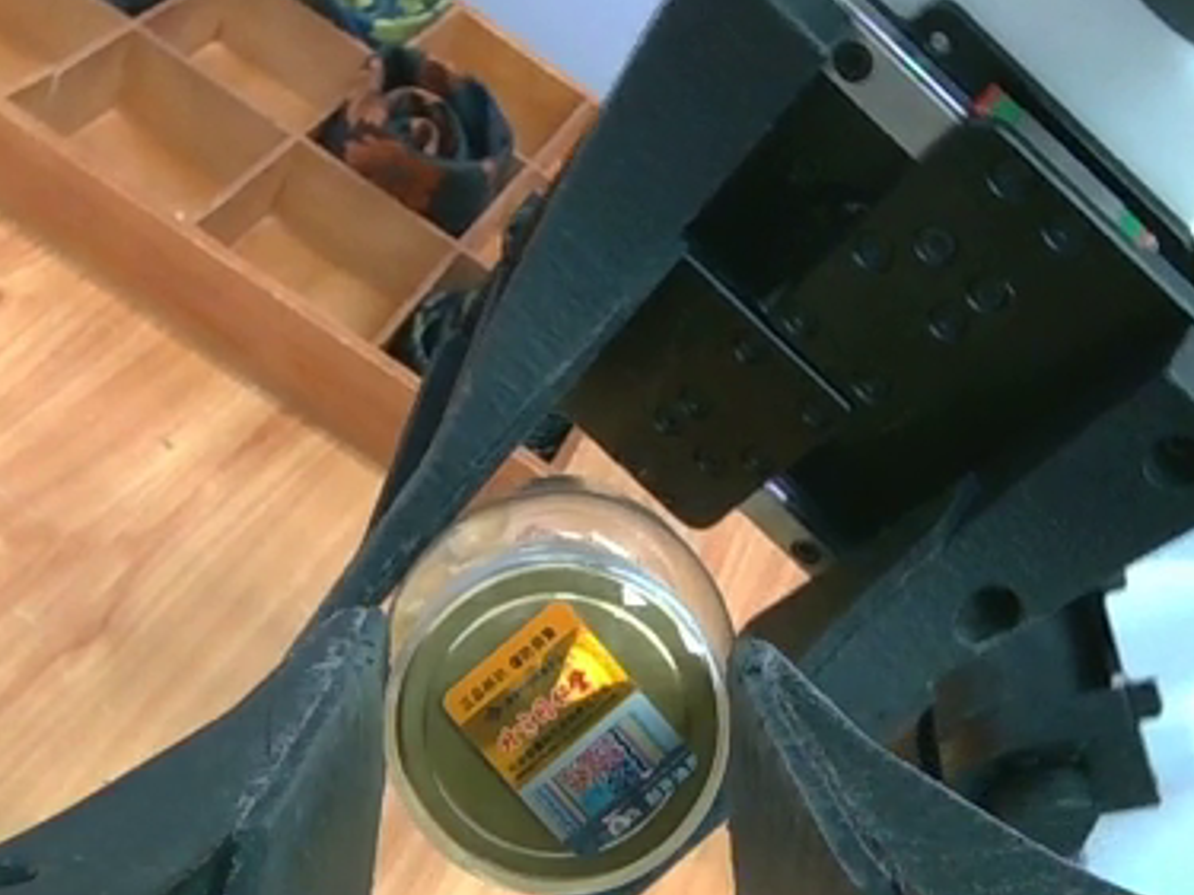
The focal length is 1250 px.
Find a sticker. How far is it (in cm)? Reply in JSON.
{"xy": [581, 743], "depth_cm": 14.1}
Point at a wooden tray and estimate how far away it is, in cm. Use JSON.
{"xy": [148, 141], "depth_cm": 54.8}
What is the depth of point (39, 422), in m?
0.45
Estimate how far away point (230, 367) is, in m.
0.51
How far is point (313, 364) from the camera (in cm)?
49.2
